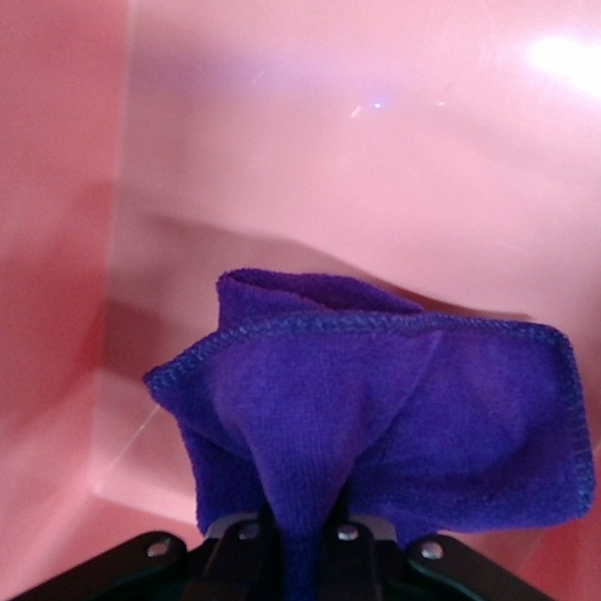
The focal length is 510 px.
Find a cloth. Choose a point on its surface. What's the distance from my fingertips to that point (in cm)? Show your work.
Where the fingertips would meet: at (313, 495), depth ≈ 16.4 cm
Cloth: at (327, 383), depth ≈ 13.0 cm
Forward = object depth - fingertip depth = 13.0 - 16.4 = -3.4 cm
Right of the fingertips ≈ 0.6 cm
Down from the fingertips ≈ -4.1 cm
Distance = sqrt(forward^2 + right^2 + down^2) = sqrt((-3.4)^2 + 0.6^2 + (-4.1)^2) = 5.4 cm
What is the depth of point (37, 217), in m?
0.15
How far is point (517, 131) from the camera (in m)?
0.17
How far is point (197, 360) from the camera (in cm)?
14.0
